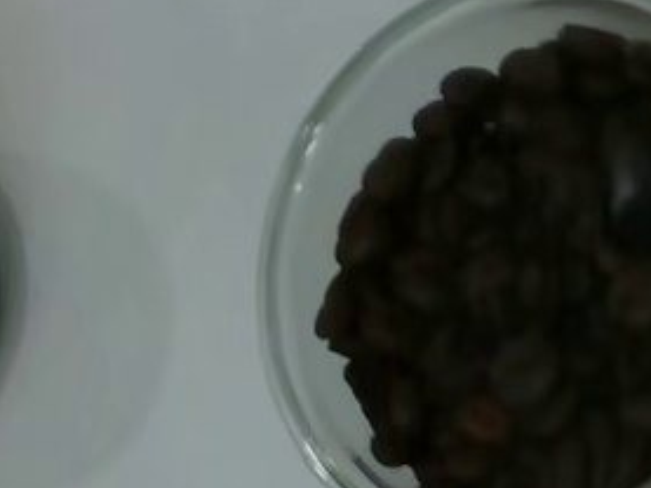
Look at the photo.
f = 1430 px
* **lens-to-point 374,299 distance (inches):** 9.0
* **camera depth of point 344,364 (inches):** 9.0
* **range point 537,268 to point 240,240 (inches):** 5.1
* **sensor-to-point 537,268 distance (inches):** 8.5
* **farther of point 240,240 and point 405,109:** point 240,240
* **point 649,163 depth (inches):** 8.3
* **camera-to-point 99,200 distance (inches):** 14.3
* **line length point 99,200 to point 344,364 (inches):** 5.9
